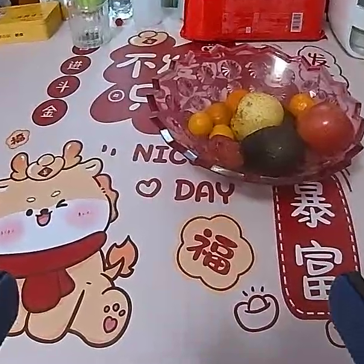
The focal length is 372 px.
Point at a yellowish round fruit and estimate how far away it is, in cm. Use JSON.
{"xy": [257, 113], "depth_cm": 42.6}
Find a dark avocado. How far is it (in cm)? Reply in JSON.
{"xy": [273, 148], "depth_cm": 38.1}
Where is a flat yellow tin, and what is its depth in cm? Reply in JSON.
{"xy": [18, 24], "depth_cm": 69.0}
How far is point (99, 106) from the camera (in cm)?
55.2
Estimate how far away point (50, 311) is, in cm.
33.7
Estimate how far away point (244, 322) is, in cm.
32.8
